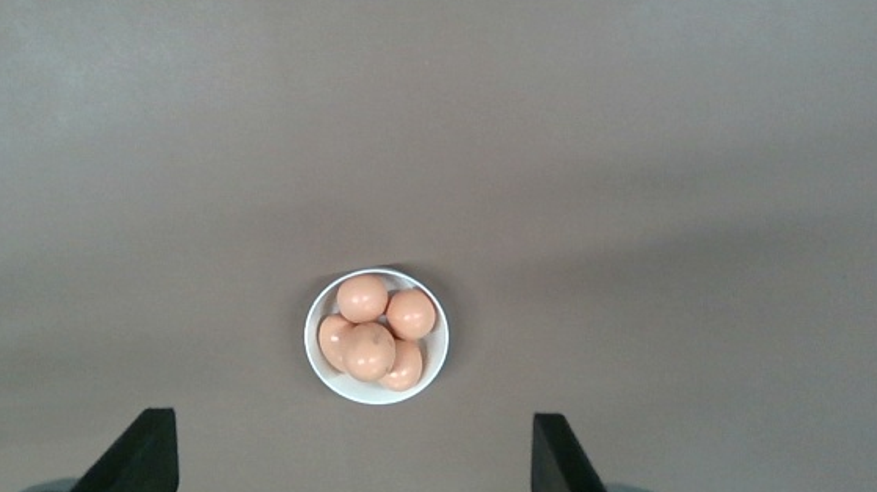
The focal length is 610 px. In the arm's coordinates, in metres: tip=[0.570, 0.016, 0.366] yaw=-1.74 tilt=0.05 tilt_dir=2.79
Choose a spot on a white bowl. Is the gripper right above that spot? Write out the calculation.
White bowl: pixel (319, 359)
Where the gripper would land: (386, 205)
Gap right in the image ≈ -0.058 m
Gap up in the image ≈ -0.126 m
Image right, in the arm's axes = (cos(yaw), sin(yaw)) = (cos(-1.74), sin(-1.74)) = (-0.168, -0.986)
Image up, in the arm's axes = (-sin(yaw), cos(yaw)) = (0.986, -0.168)
Move = gap right * image right + gap up * image up = -0.058 * (-0.168, -0.986) + (-0.126) * (0.986, -0.168) = (-0.114, 0.078) m
Goal = tip + move = (0.570, 0.016) + (-0.114, 0.078) = (0.456, 0.094) m
Length of the move = sqrt((-0.114)^2 + 0.078^2) = 0.138 m
Lined up (within 0.02 m)? 0.138 >= 0.02, so no
